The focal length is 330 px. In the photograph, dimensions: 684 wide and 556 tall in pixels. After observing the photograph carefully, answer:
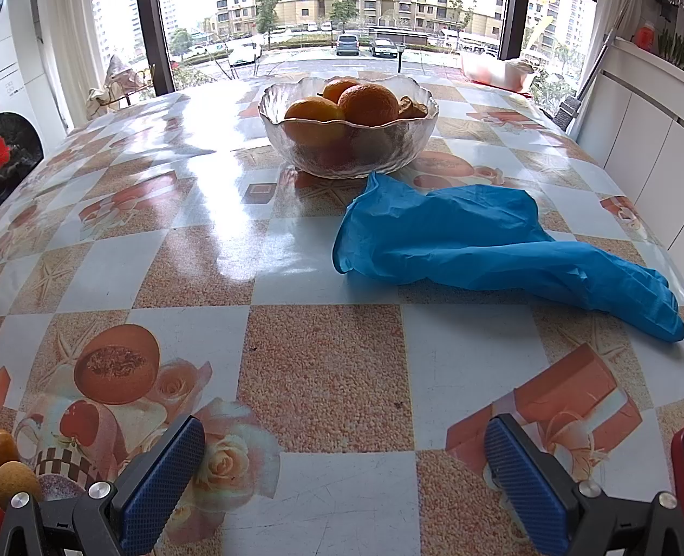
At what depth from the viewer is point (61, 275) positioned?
0.544 feet

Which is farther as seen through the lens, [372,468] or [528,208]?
[528,208]

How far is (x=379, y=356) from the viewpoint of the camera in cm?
12.7

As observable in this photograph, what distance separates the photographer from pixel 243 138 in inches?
10.80

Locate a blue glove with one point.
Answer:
(487, 240)

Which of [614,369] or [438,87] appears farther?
[438,87]

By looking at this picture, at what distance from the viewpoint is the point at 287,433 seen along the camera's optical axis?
106mm

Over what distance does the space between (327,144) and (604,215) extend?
219mm

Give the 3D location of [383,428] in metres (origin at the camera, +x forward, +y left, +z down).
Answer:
(0.107, -0.014, 0.052)

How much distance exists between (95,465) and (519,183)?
0.309 m

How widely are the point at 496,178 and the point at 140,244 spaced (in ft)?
0.824

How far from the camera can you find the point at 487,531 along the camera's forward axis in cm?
7.9

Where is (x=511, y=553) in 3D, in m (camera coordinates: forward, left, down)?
(0.072, -0.058, 0.089)

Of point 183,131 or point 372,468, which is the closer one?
point 372,468

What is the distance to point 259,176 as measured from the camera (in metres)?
0.222

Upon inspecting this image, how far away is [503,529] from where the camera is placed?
0.257 ft

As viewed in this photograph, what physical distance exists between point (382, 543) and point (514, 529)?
4.7cm

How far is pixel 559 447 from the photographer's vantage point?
96 mm
